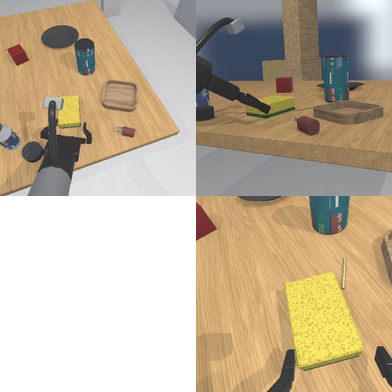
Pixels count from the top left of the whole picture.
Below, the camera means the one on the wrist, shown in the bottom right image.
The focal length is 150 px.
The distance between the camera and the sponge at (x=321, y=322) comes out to 0.155m.
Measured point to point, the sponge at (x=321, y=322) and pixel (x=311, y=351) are 0.030m apart.
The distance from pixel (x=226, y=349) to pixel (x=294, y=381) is 0.093m.
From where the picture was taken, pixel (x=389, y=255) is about 0.196m away.
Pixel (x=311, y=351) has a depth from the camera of 0.142m.
